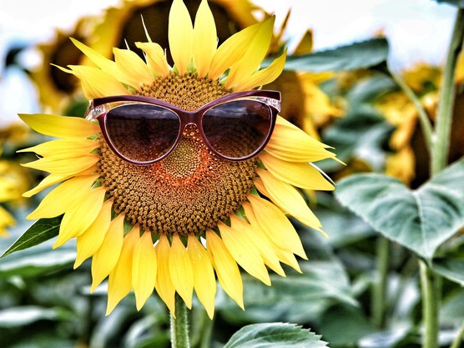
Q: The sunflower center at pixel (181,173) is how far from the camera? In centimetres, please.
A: 73 cm
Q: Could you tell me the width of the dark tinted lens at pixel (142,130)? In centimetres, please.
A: 5 cm
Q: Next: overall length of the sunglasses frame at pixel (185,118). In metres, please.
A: 0.13 m
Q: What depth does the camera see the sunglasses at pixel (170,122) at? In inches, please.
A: 28 in
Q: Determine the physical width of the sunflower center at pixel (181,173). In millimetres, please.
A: 119 mm
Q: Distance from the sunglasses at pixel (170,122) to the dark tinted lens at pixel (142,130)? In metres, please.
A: 0.02 m
